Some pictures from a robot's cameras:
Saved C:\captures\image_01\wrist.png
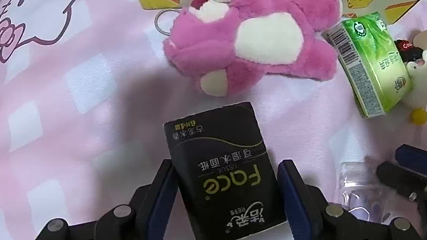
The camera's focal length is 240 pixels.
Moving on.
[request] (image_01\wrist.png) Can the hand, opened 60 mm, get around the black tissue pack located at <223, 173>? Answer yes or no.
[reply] Yes
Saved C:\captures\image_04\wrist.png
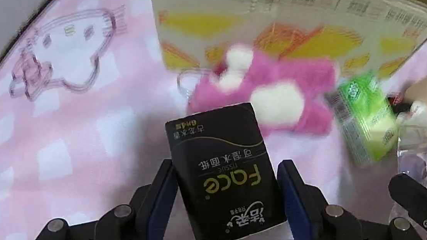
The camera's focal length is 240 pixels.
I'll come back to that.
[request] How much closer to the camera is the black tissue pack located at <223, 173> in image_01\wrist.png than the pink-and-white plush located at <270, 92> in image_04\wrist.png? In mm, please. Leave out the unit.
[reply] 62
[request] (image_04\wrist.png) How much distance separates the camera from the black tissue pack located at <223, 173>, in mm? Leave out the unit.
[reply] 104
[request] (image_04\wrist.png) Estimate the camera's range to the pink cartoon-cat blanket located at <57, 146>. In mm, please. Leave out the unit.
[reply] 167
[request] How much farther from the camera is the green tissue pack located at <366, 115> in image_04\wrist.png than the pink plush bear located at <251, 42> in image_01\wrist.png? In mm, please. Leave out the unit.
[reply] 42
